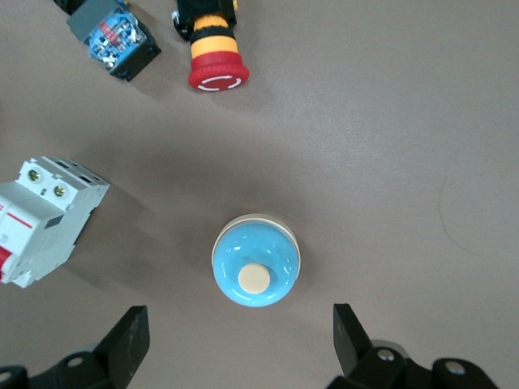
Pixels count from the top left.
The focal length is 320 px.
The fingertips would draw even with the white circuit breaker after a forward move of 2.5 cm.
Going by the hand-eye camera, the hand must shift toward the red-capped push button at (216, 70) up.
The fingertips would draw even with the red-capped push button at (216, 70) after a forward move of 3.3 cm.
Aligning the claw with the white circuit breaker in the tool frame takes 11.4 cm to the left and 5.1 cm up.
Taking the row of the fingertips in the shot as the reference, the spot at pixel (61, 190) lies above it.
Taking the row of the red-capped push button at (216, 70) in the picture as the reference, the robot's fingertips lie below it.
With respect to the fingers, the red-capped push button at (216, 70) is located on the left.
